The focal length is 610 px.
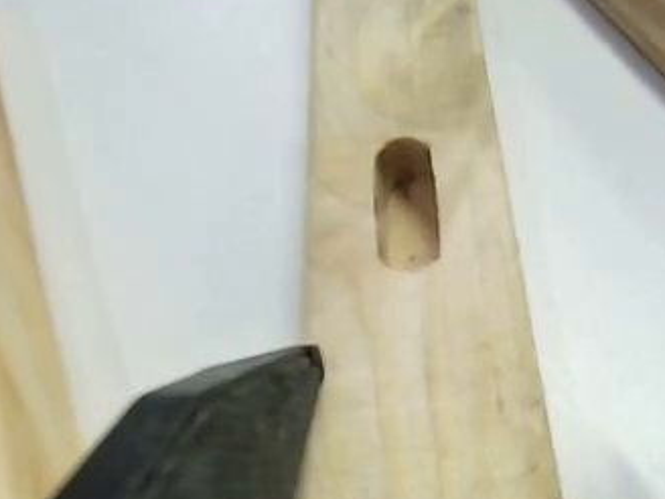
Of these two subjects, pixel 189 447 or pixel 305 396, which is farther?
pixel 305 396

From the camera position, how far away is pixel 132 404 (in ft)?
0.23

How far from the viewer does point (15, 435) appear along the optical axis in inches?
4.37

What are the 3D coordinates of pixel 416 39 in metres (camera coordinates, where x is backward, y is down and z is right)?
(-0.145, -0.047, 0.020)

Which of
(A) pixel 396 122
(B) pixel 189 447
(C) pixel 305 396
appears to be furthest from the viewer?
(A) pixel 396 122

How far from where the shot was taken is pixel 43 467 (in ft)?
0.37

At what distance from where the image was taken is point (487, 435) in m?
0.09

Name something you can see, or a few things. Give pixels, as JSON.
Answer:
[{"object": "oval mortise", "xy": [408, 207]}]

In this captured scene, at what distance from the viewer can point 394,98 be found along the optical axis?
13.6cm

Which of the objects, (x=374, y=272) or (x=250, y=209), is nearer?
(x=374, y=272)

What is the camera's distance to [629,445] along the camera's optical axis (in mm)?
104

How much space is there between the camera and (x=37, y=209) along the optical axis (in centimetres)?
16.6

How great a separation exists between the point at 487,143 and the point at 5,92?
0.445ft

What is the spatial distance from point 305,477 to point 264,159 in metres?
0.10

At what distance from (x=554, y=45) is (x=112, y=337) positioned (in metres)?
0.14

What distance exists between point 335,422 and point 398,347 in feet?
0.05

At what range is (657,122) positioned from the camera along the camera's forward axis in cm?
15.5

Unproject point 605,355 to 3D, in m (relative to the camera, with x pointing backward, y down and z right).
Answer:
(-0.117, 0.021, 0.056)
